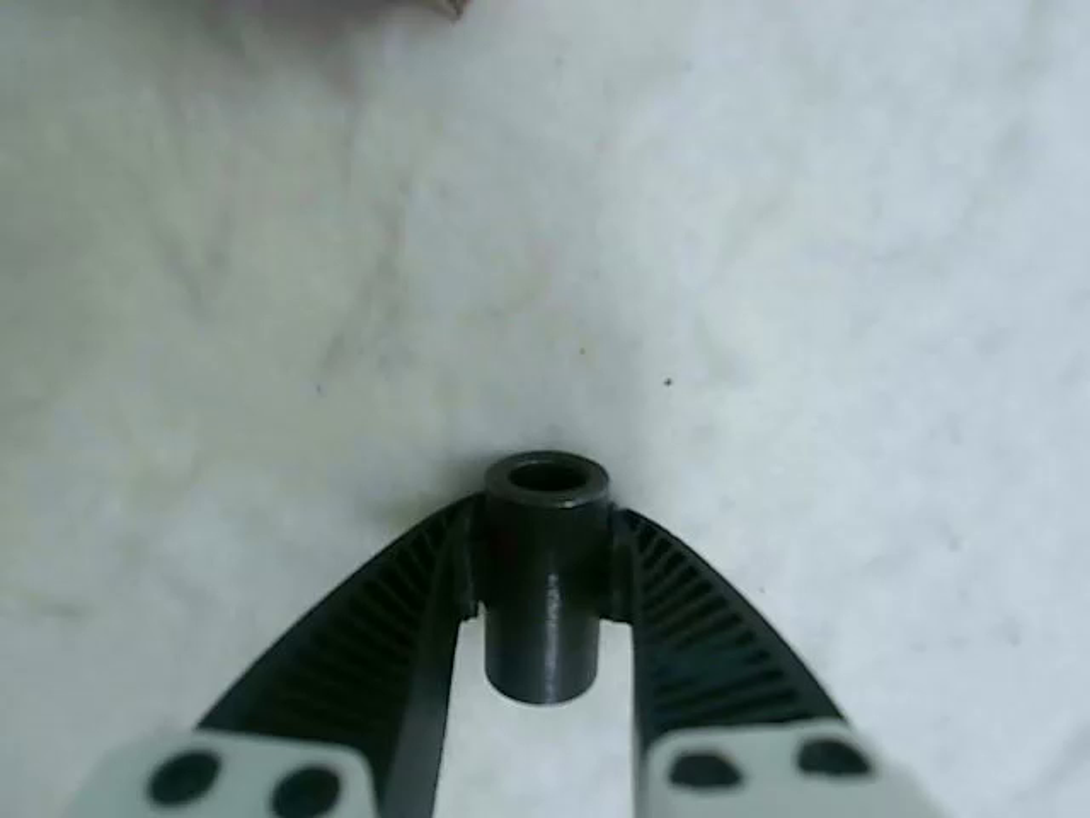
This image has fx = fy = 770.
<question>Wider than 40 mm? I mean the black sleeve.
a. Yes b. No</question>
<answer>b. No</answer>
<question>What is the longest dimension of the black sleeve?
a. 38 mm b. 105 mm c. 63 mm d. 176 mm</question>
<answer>a. 38 mm</answer>
